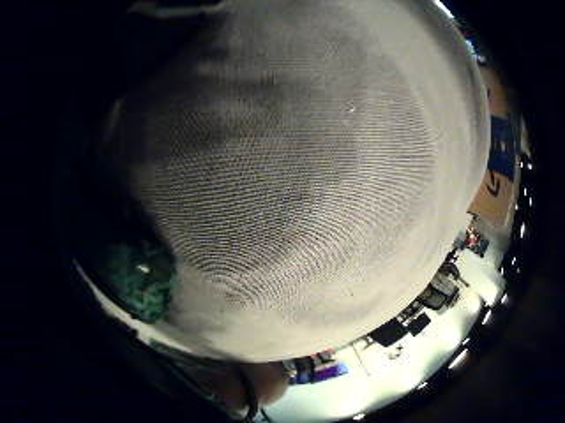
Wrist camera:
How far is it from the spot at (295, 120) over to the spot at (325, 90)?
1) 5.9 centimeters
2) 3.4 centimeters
2
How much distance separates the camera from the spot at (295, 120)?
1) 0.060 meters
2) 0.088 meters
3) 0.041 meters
2
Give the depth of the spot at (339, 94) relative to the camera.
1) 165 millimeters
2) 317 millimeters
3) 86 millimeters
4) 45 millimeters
3
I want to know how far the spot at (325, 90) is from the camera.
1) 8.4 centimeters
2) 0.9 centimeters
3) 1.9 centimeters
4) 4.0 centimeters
1
